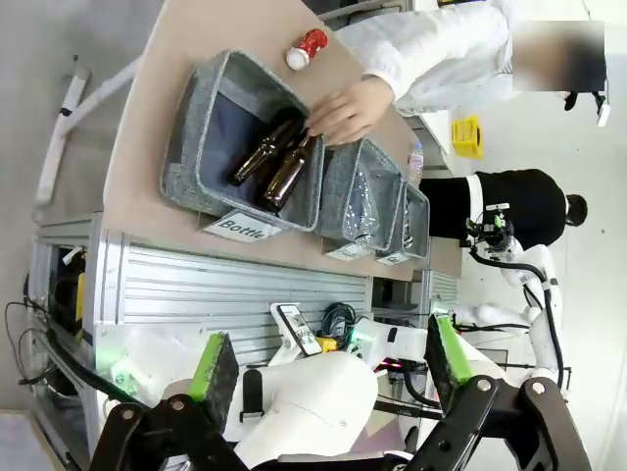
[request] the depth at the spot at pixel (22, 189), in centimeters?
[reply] About 83.9 centimeters
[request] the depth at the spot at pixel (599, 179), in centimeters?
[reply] About 260.5 centimeters
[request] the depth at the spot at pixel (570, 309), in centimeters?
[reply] About 269.8 centimeters
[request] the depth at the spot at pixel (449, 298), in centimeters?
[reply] About 243.2 centimeters
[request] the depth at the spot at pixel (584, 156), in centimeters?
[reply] About 268.6 centimeters
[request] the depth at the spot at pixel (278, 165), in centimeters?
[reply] About 59.7 centimeters
